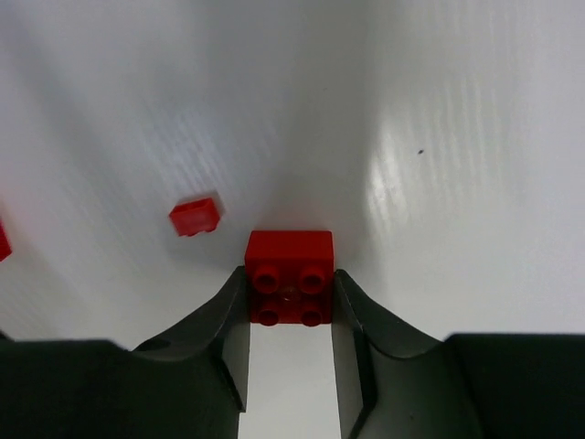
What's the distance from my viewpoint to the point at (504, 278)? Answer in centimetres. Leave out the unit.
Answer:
15.2
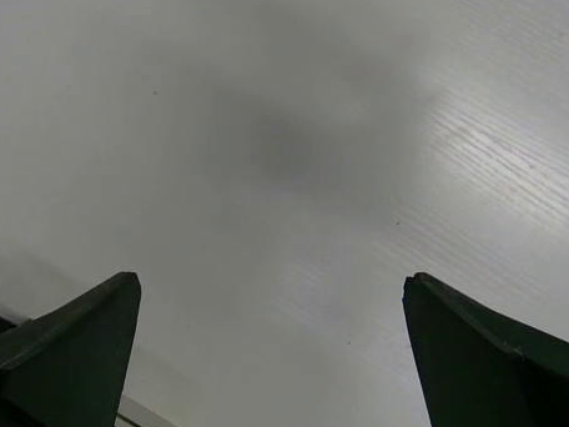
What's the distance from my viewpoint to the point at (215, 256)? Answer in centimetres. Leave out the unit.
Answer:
35.5
